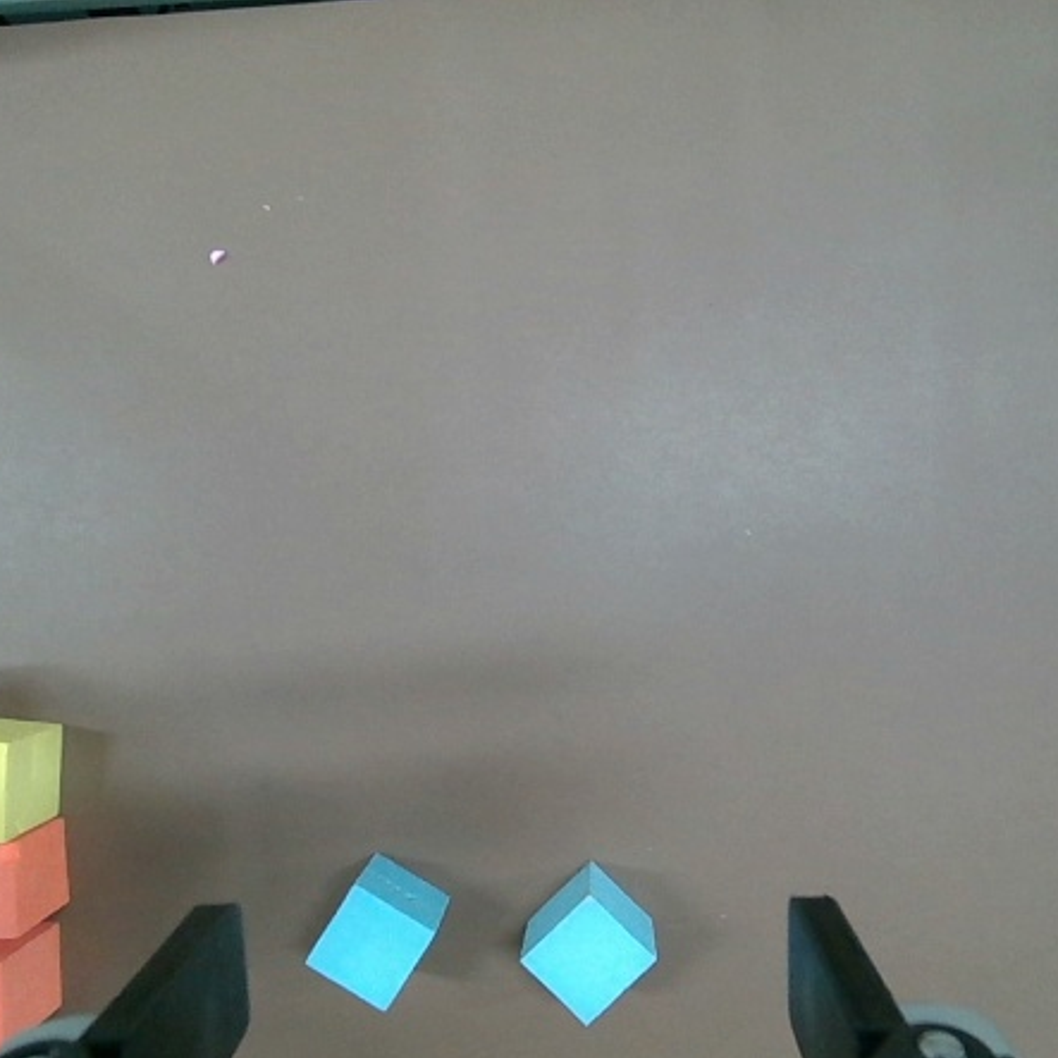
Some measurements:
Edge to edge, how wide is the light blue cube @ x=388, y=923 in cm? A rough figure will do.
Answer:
6
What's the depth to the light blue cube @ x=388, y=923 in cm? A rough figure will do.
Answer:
57
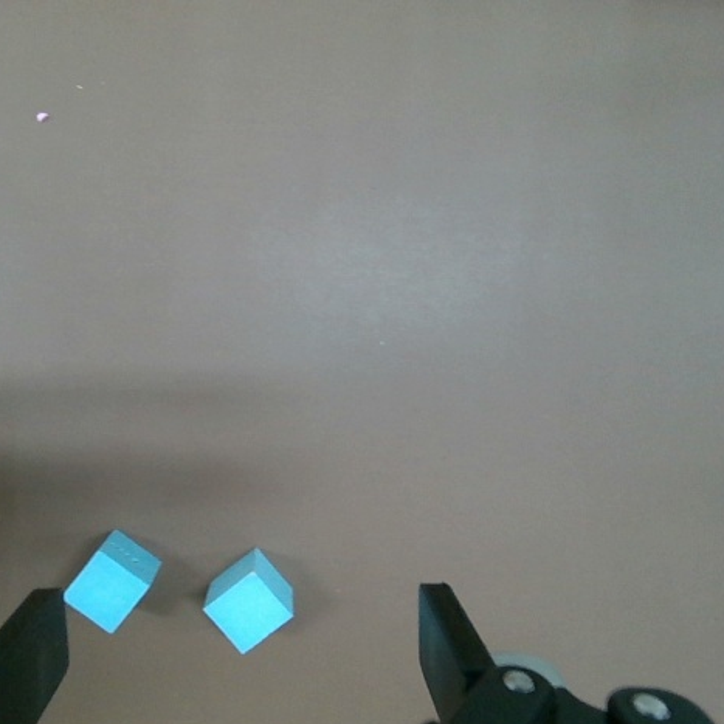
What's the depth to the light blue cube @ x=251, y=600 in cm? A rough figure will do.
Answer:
56
